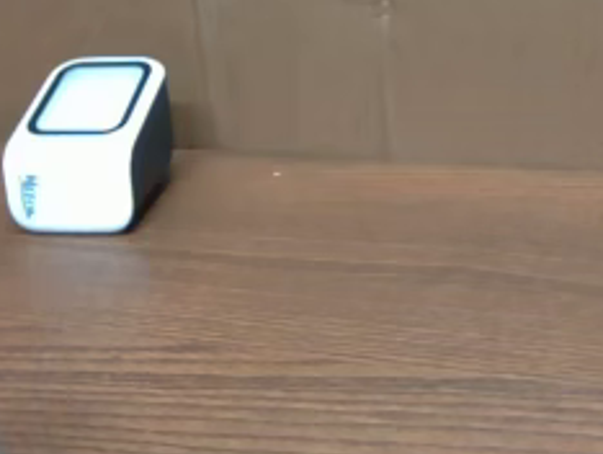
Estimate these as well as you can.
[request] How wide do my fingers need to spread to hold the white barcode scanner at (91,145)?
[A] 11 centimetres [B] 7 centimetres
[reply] [A] 11 centimetres
